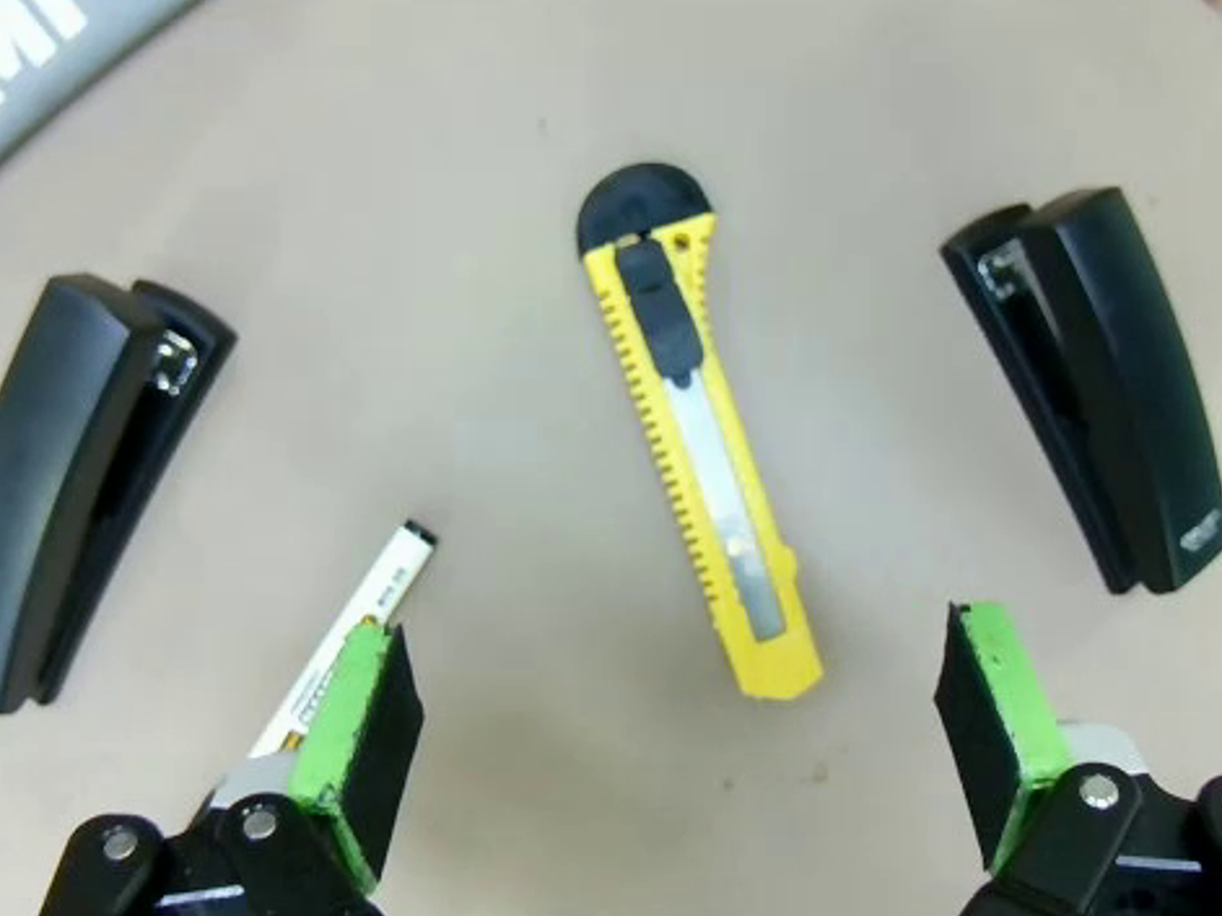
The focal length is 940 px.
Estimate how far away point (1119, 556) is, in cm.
25.2
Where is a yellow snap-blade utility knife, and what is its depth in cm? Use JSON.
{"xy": [699, 442], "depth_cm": 24.2}
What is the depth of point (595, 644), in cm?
24.2
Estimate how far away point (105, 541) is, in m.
0.222
